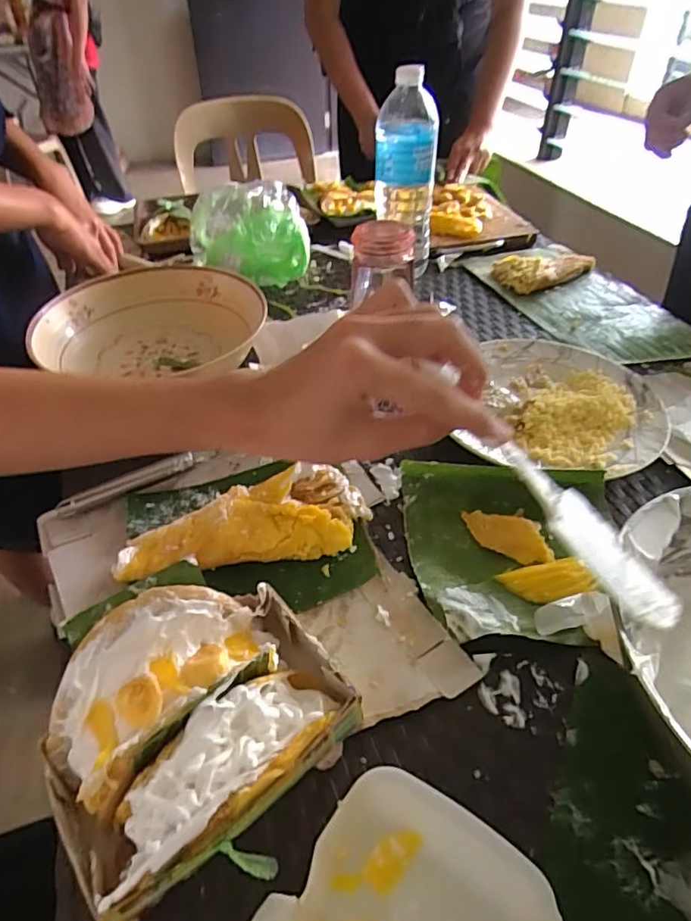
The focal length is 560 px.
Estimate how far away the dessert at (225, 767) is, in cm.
29.3
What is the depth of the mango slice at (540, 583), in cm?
41.2
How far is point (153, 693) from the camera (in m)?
0.30
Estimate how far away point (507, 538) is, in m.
0.44
